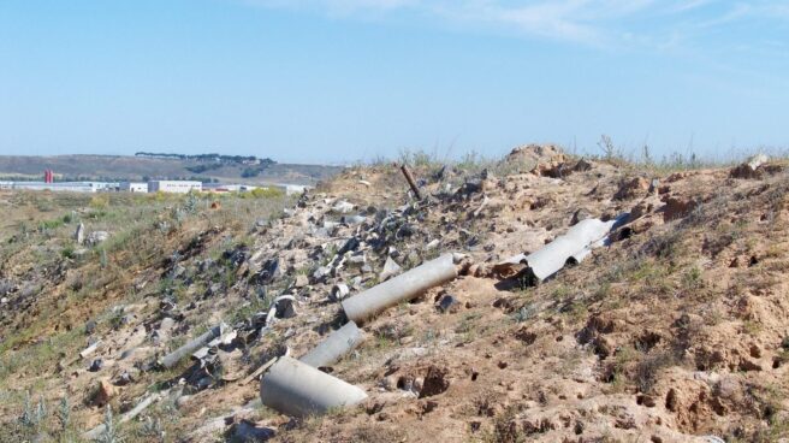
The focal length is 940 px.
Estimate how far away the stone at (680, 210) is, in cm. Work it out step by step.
Edges: (662, 209), (698, 204)
Physical size ≈ 33.3 cm
Size in the image = √((698 − 662)² + (209 − 204)²) = 36 px
Depth = focal length × physical size / size in the image = 940 × 33.3 / 36 = 869.5 cm
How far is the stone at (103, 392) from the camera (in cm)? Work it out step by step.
Edges: (109, 381), (99, 406)
Physical size ≈ 28.9 cm
Size in the image = √((109 − 99)² + (406 − 381)²) = 27 px
Depth = focal length × physical size / size in the image = 940 × 28.9 / 27 = 1006.1 cm
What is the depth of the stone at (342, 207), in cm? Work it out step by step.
Edges: (332, 206), (353, 209)
Physical size ≈ 31.2 cm
Size in the image = √((353 − 332)² + (209 − 206)²) = 21 px
Depth = focal length × physical size / size in the image = 940 × 31.2 / 21 = 1396.6 cm
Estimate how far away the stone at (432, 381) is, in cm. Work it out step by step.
Edges: (433, 365), (433, 396)
Physical size ≈ 20.5 cm
Size in the image = 396 − 365 = 31 px
Depth = focal length × physical size / size in the image = 940 × 20.5 / 31 = 621.6 cm
